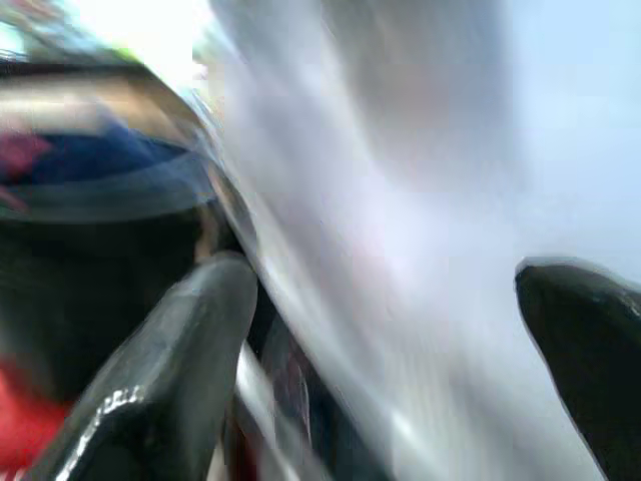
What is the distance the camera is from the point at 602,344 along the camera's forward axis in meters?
0.07

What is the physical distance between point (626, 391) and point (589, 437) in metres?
0.02

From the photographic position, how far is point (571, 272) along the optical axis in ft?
0.27

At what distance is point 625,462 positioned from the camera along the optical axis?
0.07 metres

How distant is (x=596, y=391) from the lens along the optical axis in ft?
0.25

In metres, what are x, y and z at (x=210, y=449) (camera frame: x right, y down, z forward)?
(-0.021, 0.039, 0.073)

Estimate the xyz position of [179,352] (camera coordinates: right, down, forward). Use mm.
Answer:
(-22, 17, 61)

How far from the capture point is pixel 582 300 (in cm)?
7.5

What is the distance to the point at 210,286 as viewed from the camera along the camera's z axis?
78mm

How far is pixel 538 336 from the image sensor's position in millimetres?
92

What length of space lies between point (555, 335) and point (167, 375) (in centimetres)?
7.7

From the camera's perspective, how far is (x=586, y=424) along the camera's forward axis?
0.258ft

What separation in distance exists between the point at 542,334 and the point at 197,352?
0.07 meters

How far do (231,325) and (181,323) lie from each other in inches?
0.69

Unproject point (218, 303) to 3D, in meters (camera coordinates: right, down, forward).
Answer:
(-0.020, 0.012, 0.075)

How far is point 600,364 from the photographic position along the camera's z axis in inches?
2.94
